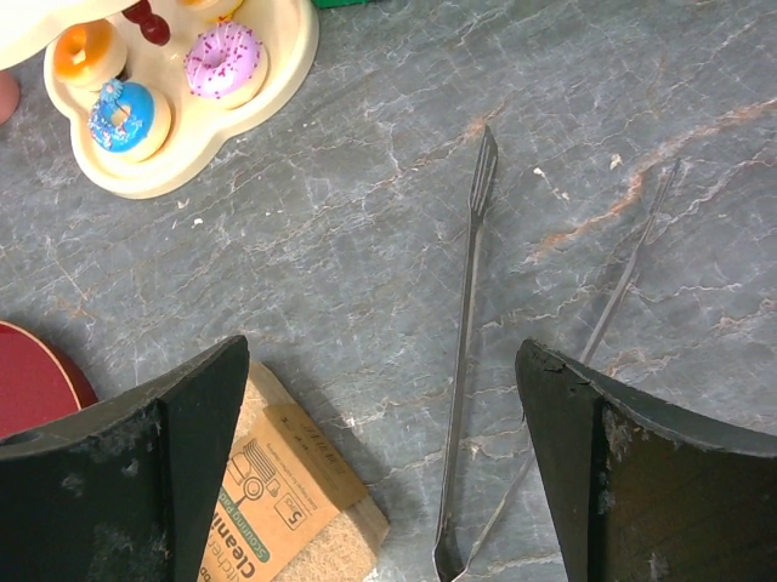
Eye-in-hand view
the red plate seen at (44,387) left-right relation to gripper: left
gripper lateral delta to the purple donut seen at (222,60): 0.124 metres left
gripper lateral delta to the blue donut seen at (130,97): 0.206 metres left
the blue donut seen at (130,97) camera distance: 0.390 metres
